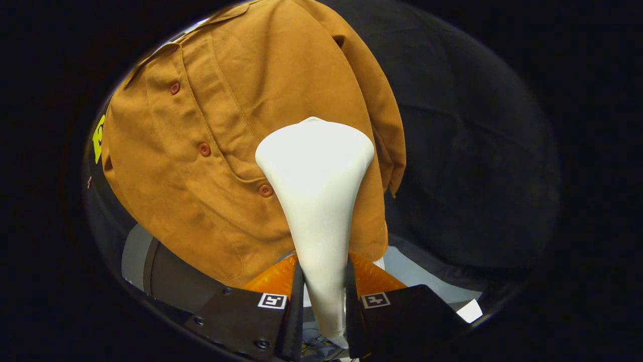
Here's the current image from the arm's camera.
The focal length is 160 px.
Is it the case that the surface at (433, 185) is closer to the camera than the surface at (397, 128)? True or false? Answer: False.
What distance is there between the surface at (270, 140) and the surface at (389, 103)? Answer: 165 millimetres.
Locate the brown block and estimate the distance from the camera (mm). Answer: I can't find the brown block in this picture.
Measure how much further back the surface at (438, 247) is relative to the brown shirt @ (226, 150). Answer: 396 millimetres.
